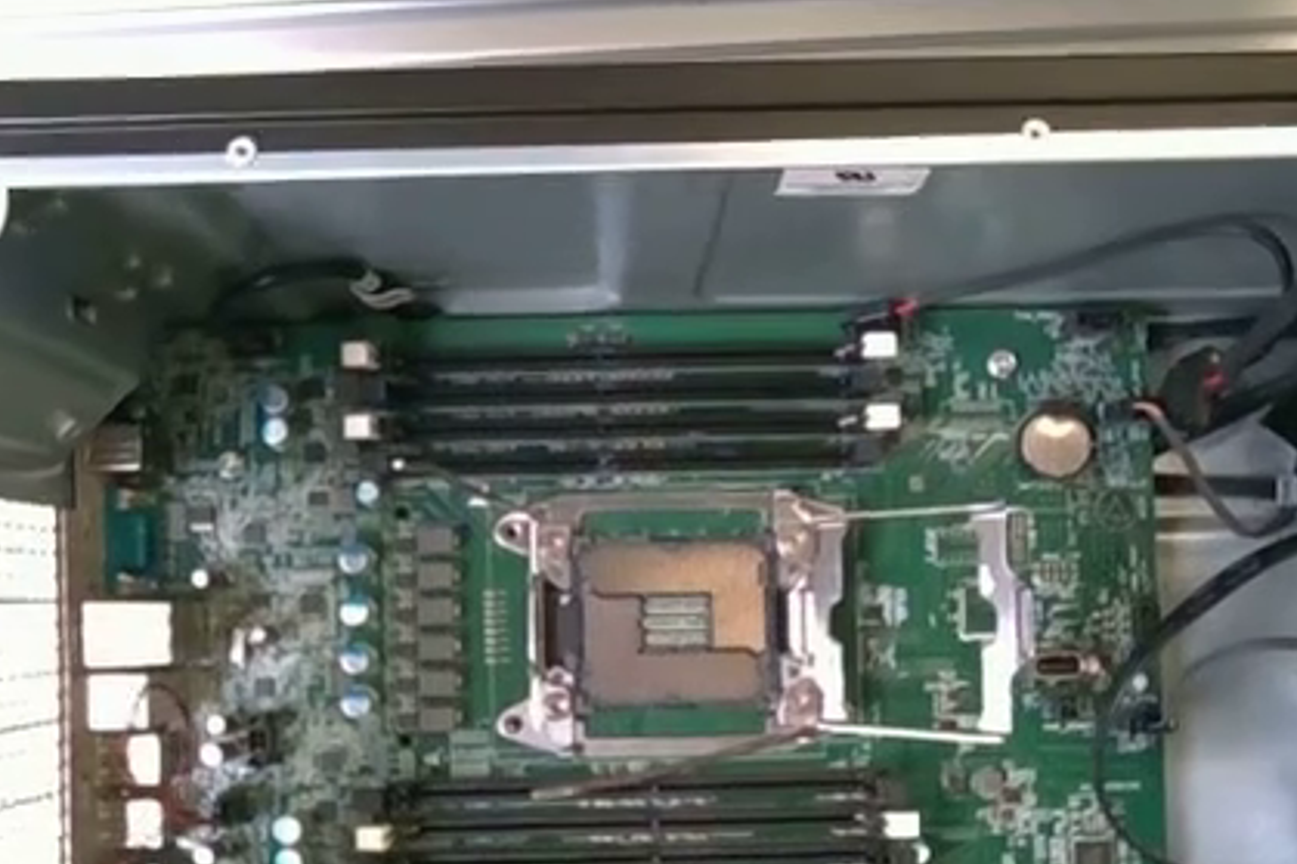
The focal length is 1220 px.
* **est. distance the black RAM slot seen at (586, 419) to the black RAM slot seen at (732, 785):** 11.5 centimeters
